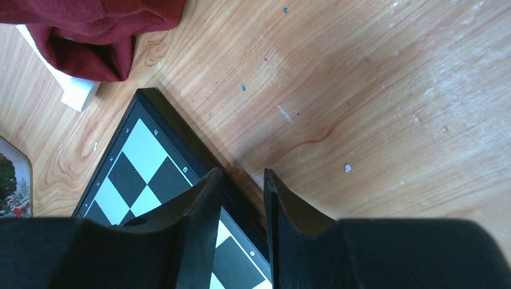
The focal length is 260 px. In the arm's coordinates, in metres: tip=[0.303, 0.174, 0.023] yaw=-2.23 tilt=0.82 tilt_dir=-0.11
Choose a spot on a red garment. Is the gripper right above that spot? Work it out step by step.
Red garment: at (84, 30)
Spot straight below the gripper: (251, 172)
Error right in the image ≈ -0.079 m
Error up in the image ≈ 0.081 m
Image right, in the arm's axes = (cos(yaw), sin(yaw)) = (cos(-2.23), sin(-2.23)) = (-0.612, -0.790)
Image up, in the arm's axes = (-sin(yaw), cos(yaw)) = (0.790, -0.612)
Move = error right * image right + error up * image up = -0.079 * (-0.612, -0.790) + 0.081 * (0.790, -0.612) = (0.112, 0.013) m
Target = tip + move = (0.303, 0.174) + (0.112, 0.013) = (0.415, 0.187) m
Distance to move = sqrt(0.112^2 + 0.013^2) = 0.113 m
Lined up (within 0.02 m)? 0.113 >= 0.02, so no
